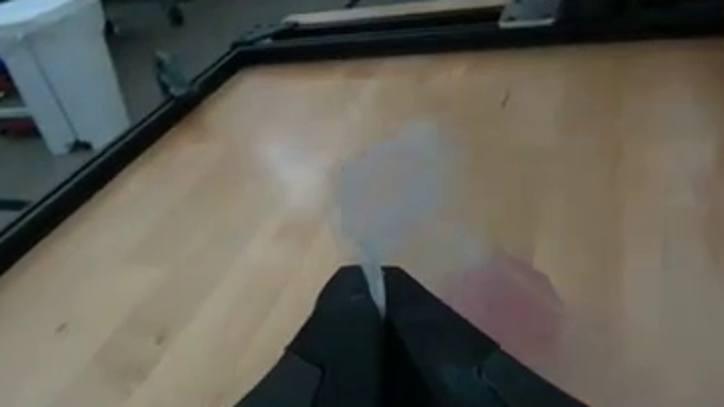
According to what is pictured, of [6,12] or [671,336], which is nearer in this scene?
[671,336]

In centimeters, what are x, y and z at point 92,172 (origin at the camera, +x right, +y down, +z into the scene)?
(-22.1, -2.5, 51.3)

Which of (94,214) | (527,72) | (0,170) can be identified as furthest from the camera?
(0,170)

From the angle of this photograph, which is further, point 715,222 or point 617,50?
point 617,50

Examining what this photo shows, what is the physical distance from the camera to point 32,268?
1.410ft

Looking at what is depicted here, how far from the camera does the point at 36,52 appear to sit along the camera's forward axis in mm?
2303

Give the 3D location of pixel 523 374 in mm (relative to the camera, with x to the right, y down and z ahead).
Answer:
(17, 18, 71)

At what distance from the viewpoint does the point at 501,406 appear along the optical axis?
6.3 centimetres

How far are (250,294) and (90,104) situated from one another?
2.390 meters

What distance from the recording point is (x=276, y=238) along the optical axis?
1.364ft

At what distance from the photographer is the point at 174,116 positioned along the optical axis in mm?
609

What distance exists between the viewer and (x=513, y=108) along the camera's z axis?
0.513 m

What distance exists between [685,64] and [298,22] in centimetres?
41.4

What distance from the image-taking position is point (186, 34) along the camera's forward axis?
3.576m

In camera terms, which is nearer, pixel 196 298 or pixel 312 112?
pixel 196 298

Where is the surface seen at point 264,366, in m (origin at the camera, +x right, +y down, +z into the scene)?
(-0.049, 0.081, 0.319)

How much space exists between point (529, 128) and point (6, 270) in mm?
387

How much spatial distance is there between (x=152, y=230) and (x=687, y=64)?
0.434m

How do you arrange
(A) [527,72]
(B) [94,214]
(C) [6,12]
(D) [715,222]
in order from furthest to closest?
(C) [6,12], (A) [527,72], (B) [94,214], (D) [715,222]

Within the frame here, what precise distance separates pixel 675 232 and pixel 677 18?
293mm

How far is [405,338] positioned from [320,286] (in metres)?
0.290

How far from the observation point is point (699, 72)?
0.512 m

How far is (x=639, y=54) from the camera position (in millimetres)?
561
